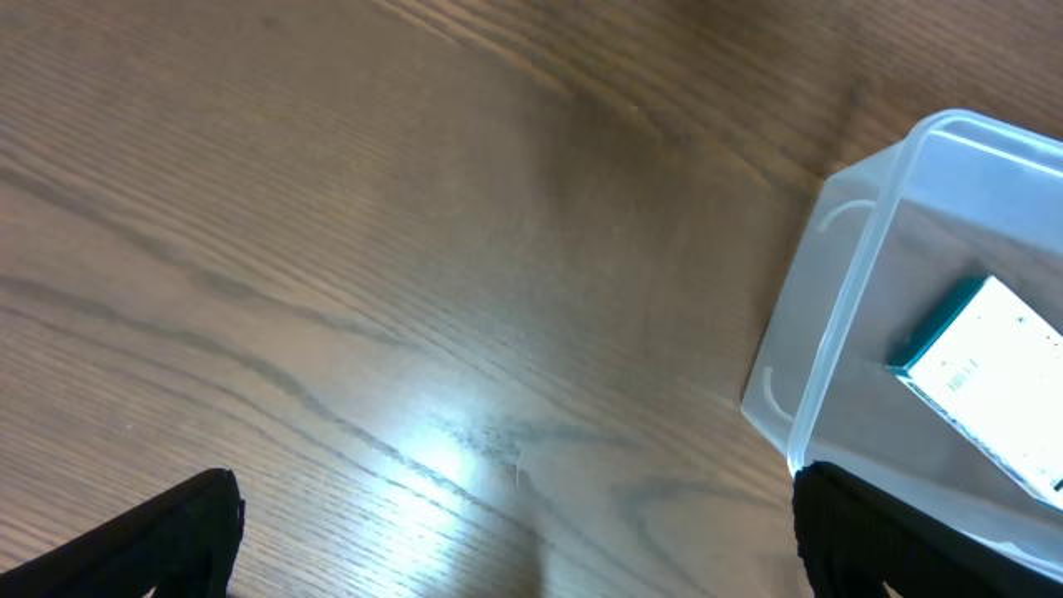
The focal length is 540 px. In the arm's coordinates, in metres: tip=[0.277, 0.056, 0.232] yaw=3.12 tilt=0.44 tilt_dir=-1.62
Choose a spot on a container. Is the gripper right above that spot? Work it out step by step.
Container: pixel (939, 213)
Where the gripper would land: (530, 345)
Gap right in the picture ~ 0.254 m
Gap up in the picture ~ 0.086 m
Picture right, in the arm's axes = (cos(yaw), sin(yaw)) = (cos(3.12), sin(3.12)) = (-1.000, 0.022)
Picture up, in the arm's axes = (-sin(yaw), cos(yaw)) = (-0.022, -1.000)
Move = gap right * picture right + gap up * picture up = 0.254 * (-1.000, 0.022) + 0.086 * (-0.022, -1.000) = (-0.256, -0.080) m
New position = tip + move = (0.277, 0.056) + (-0.256, -0.080) = (0.021, -0.024) m
Distance to move = sqrt((-0.256)**2 + (-0.080)**2) = 0.268 m
Lined up (within 0.02 m)? 0.268 >= 0.02, so no
